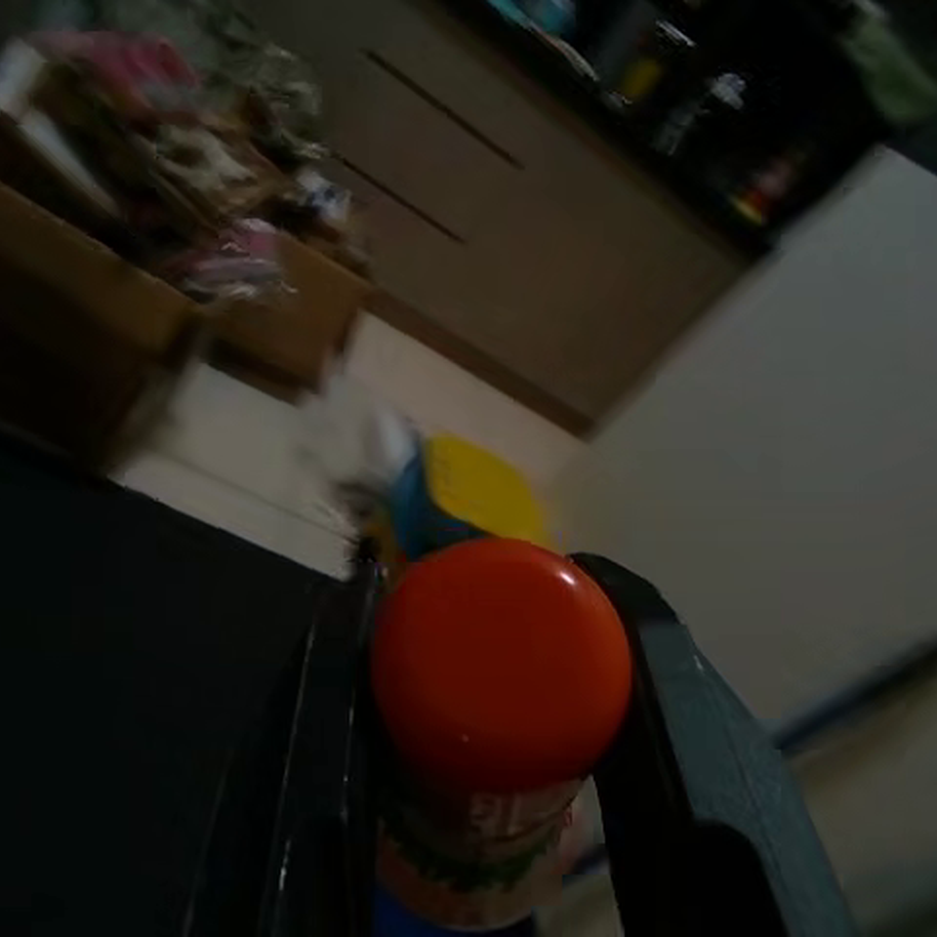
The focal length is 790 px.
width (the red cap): 2.4 cm.
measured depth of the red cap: 7.4 cm.
